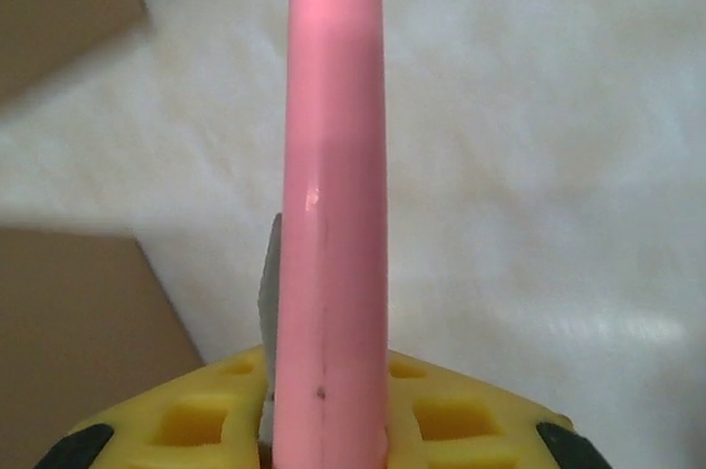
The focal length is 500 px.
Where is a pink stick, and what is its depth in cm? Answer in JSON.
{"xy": [333, 302], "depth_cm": 5.5}
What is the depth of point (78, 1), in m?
0.28
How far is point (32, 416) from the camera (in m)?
0.15
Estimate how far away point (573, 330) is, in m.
0.23
